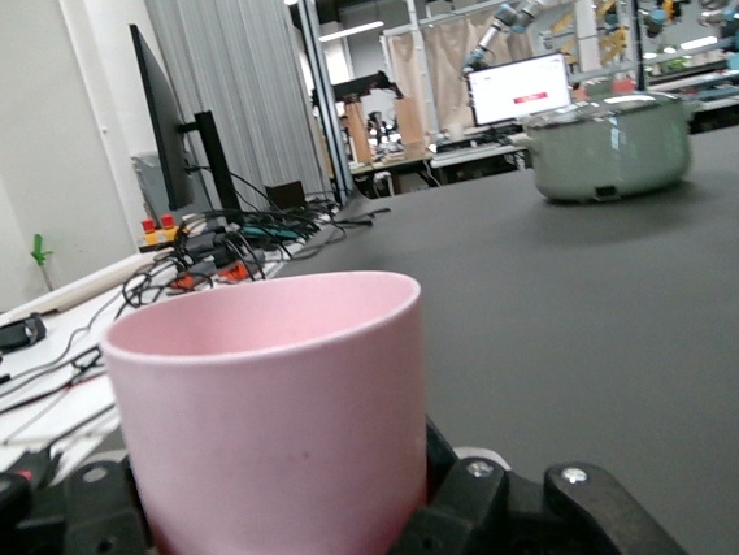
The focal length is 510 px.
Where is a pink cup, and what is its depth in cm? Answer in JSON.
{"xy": [270, 398], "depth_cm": 8.1}
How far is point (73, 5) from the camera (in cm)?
218.6
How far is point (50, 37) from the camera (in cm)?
223.4
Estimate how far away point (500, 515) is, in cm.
9.7
